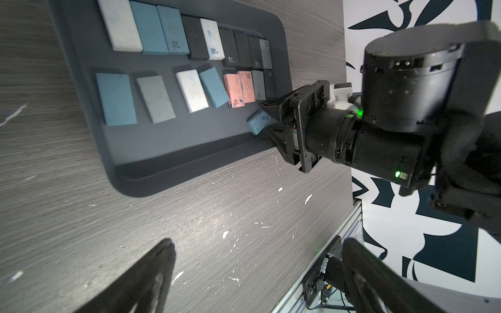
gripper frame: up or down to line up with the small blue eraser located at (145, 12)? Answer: up
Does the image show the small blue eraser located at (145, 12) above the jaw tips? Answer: yes
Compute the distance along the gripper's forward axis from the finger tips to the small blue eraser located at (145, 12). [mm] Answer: 157 mm
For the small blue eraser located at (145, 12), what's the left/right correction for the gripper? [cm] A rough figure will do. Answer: 11 cm left
